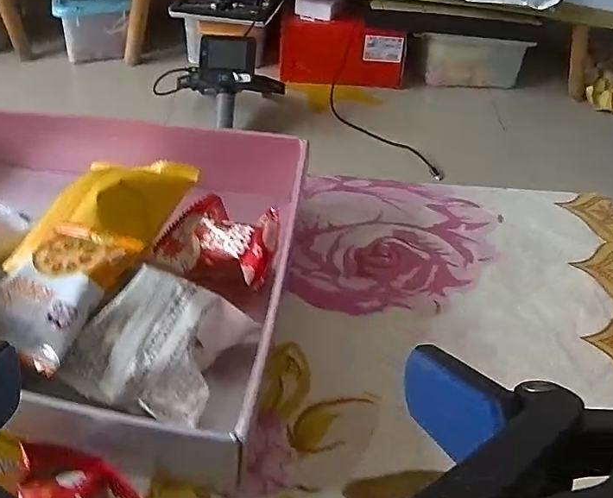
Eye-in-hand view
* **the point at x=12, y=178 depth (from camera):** 38.2 cm
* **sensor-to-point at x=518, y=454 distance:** 7.6 cm
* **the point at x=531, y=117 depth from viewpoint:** 113.6 cm
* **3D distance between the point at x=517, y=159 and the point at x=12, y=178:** 86.1 cm
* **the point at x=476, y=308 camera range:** 34.1 cm
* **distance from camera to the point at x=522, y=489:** 7.3 cm
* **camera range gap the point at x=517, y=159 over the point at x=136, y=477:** 79.9 cm
